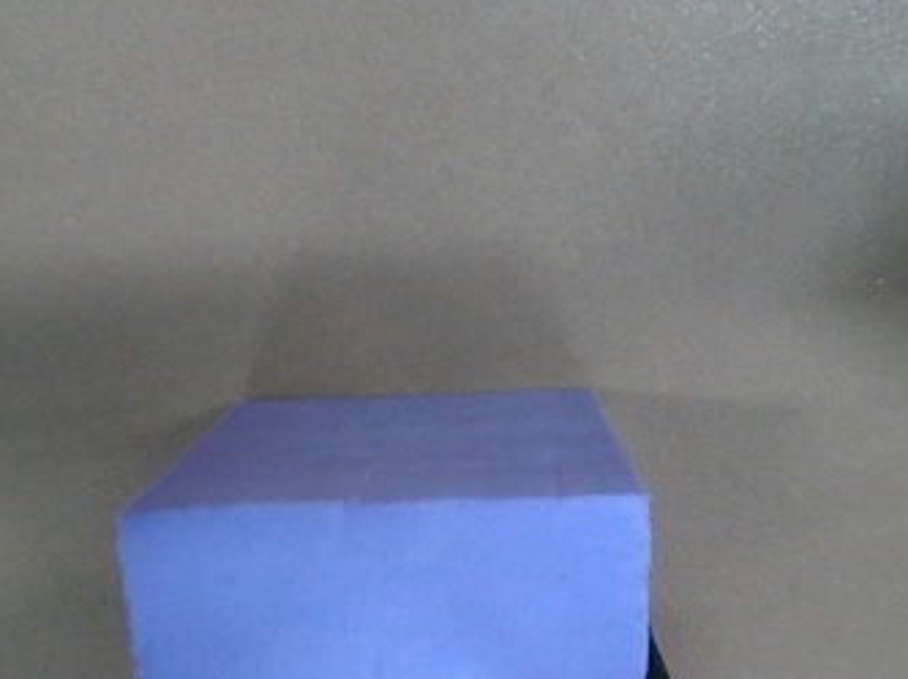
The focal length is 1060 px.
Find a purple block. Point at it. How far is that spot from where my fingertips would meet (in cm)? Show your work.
Where the fingertips would meet: at (411, 666), depth ≈ 16.4 cm
Purple block: at (385, 590), depth ≈ 11.5 cm
Forward = object depth − fingertip depth = 11.5 − 16.4 = -4.9 cm
Right of the fingertips ≈ 0.0 cm
Down from the fingertips ≈ -2.6 cm
Straight-line distance = √(forward² + right² + down²) = √((-4.9)² + 0.0² + (-2.6)²) = 5.5 cm
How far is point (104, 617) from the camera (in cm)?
18.4
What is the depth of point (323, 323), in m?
0.177
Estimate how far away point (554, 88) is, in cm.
17.1
